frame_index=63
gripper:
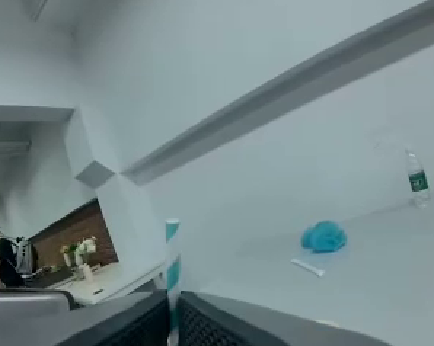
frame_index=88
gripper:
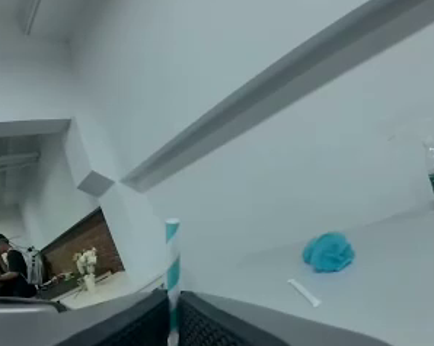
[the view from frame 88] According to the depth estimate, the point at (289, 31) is 819mm from the camera.
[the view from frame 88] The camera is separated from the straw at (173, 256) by 101mm.
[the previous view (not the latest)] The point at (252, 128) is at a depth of 1248mm.
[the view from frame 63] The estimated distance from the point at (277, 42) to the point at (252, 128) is 463mm.
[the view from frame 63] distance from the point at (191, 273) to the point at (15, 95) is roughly 1881mm
